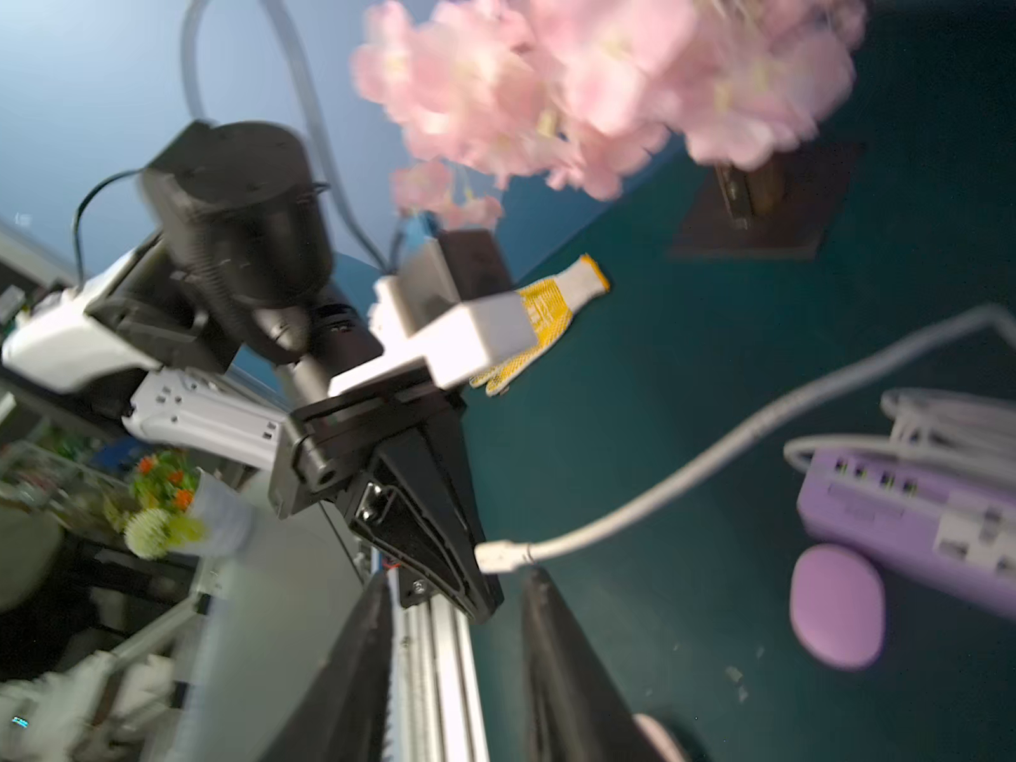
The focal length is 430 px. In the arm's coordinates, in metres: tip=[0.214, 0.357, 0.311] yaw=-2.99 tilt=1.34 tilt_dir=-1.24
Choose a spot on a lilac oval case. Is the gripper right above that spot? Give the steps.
Lilac oval case: at (836, 580)
Going straight down, the gripper lands at: (746, 760)
Offset right in the picture: about 0.088 m
Offset up in the picture: about 0.070 m
Picture right, in the arm's axes = (cos(yaw), sin(yaw)) = (cos(-2.99), sin(-2.99)) = (-0.989, -0.151)
Picture up, in the arm's axes = (-sin(yaw), cos(yaw)) = (0.151, -0.989)
Move = offset right * picture right + offset up * picture up = 0.088 * (-0.989, -0.151) + 0.070 * (0.151, -0.989) = (-0.076, -0.083) m
Target = tip + move = (0.214, 0.357) + (-0.076, -0.083) = (0.138, 0.274) m
Length of the move = sqrt((-0.076)^2 + (-0.083)^2) = 0.113 m
Lined up (within 0.02 m)? 0.113 >= 0.02, so no
